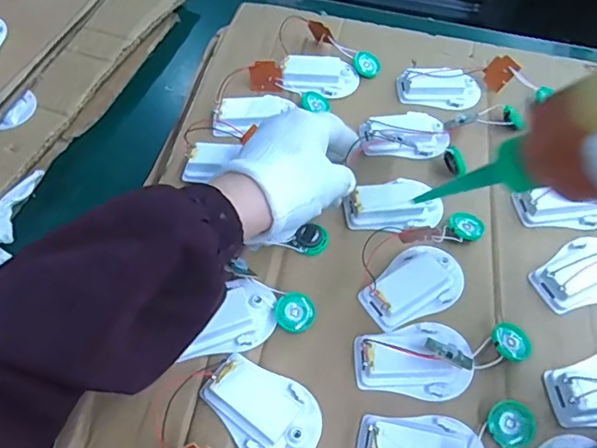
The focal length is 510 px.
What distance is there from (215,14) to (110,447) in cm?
49.0

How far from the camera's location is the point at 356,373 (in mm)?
346

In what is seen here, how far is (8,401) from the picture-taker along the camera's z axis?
21.8 cm

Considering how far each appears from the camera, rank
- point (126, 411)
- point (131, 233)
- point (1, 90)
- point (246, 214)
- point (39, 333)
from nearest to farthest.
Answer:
point (39, 333)
point (131, 233)
point (246, 214)
point (126, 411)
point (1, 90)

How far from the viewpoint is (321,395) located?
346 millimetres

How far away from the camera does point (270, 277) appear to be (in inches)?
15.32

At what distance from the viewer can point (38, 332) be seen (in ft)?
0.74

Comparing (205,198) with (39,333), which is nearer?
(39,333)

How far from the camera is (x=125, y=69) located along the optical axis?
548mm

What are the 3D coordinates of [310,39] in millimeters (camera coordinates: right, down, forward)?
(13, -194, 537)

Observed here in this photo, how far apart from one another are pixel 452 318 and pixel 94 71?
0.40 metres

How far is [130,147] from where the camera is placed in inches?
21.01

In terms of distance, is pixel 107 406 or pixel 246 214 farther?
pixel 107 406

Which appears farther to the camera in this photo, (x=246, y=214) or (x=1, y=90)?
(x=1, y=90)

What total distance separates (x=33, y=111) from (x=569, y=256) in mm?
492

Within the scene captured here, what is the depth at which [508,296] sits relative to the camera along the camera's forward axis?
1.239 ft

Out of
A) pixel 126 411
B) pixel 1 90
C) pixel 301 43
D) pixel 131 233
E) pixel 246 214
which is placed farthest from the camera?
pixel 301 43

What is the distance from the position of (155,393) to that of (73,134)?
0.29m

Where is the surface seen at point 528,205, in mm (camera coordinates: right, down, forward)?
(189, -15, 410)

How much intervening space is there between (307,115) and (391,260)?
0.13 metres

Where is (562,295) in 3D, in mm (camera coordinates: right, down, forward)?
(192, 52, 361)

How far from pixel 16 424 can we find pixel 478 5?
178.4cm

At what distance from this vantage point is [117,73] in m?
0.54
